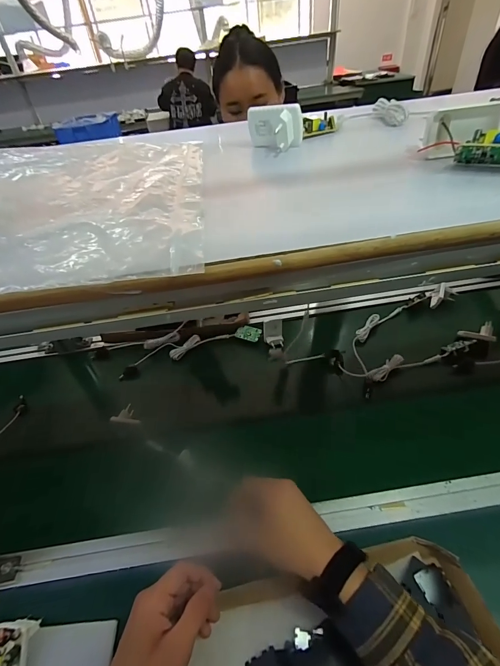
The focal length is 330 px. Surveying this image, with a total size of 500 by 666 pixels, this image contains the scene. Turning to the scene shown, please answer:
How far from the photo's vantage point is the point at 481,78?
93.2 cm

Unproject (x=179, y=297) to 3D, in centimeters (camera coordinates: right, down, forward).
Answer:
(-5.1, -2.6, 23.8)

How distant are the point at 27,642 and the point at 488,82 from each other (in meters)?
1.48

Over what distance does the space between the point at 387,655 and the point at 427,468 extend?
420 mm

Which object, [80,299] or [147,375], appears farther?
[147,375]

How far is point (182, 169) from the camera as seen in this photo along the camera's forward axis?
1.069ft

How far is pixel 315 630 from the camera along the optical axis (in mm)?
363

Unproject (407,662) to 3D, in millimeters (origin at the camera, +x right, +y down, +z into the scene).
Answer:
(136, 284, 285)

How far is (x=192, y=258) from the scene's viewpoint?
0.21 m

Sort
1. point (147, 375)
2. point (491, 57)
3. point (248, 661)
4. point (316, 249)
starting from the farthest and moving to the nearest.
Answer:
point (491, 57), point (147, 375), point (248, 661), point (316, 249)

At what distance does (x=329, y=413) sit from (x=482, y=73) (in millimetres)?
1040

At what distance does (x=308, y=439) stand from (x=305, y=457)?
4.0 centimetres

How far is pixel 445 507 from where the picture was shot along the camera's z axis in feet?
1.47

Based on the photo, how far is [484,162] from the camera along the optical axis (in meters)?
0.28

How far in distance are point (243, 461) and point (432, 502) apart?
0.40 meters

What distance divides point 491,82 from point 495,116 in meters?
0.92

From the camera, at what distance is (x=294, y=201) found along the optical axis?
0.28 metres

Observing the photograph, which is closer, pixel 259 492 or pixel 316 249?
pixel 316 249

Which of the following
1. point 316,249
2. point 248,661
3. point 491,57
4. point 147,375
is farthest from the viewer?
point 491,57

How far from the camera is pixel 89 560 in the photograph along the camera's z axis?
1.523ft

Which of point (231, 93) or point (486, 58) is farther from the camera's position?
point (486, 58)

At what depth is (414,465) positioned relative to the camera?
2.174 feet

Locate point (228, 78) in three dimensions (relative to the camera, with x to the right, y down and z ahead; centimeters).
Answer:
(-5.0, -58.4, 75.9)
